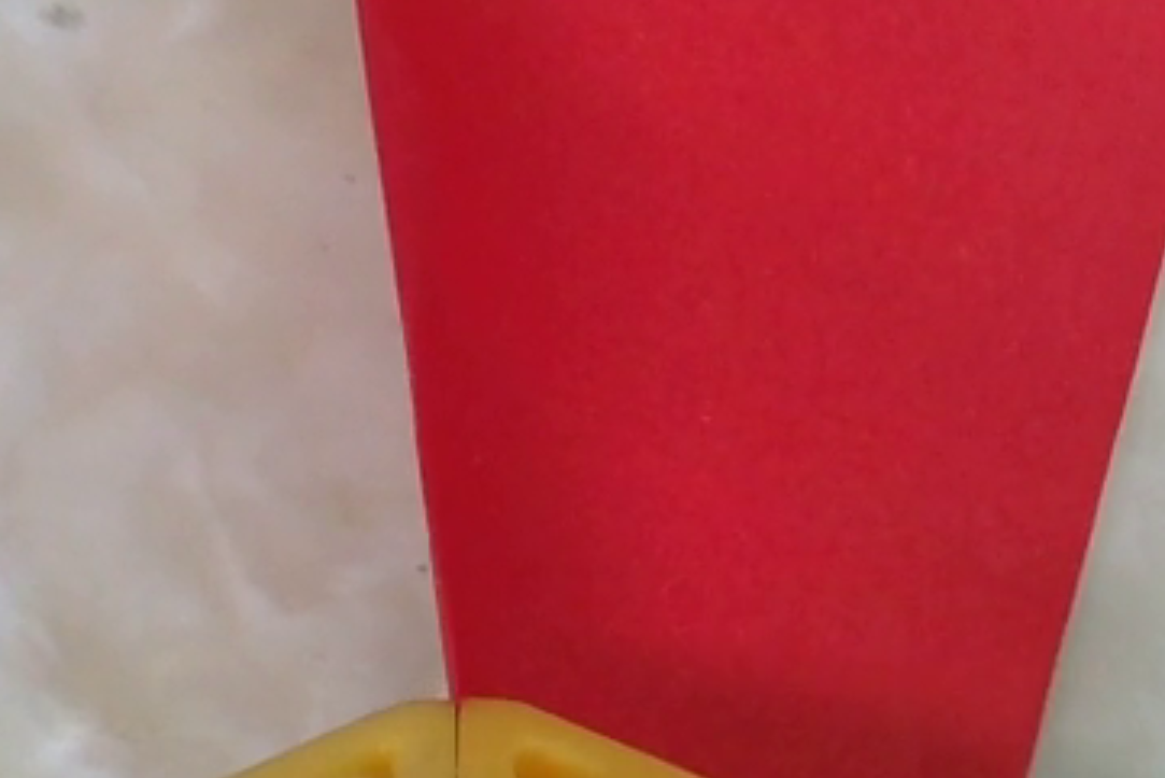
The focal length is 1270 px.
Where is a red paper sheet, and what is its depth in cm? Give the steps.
Location: (789, 40)
Edges: (378, 145), (1136, 347)
Size in the image = sqrt((1136 - 378)^2 + (347 - 145)^2) = 784 px
Actual size ≈ 8.1 cm
Depth = focal length * actual size / size in the image = 1270 * 8.1 / 784 = 13.1 cm
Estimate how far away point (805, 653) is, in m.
0.115
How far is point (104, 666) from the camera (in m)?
0.120
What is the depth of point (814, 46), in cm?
13.7
